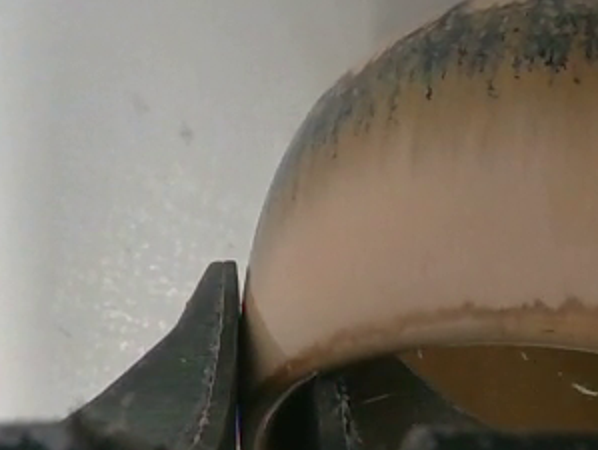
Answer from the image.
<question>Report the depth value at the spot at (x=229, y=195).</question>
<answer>around 0.194 m</answer>
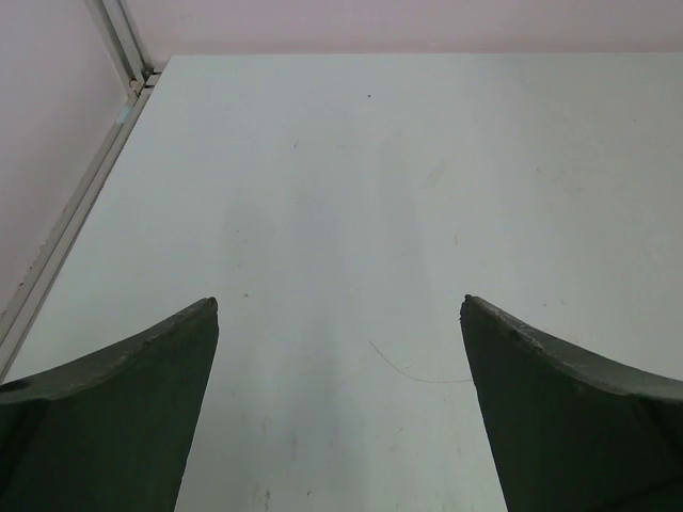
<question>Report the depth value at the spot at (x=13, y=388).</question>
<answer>around 0.075 m</answer>
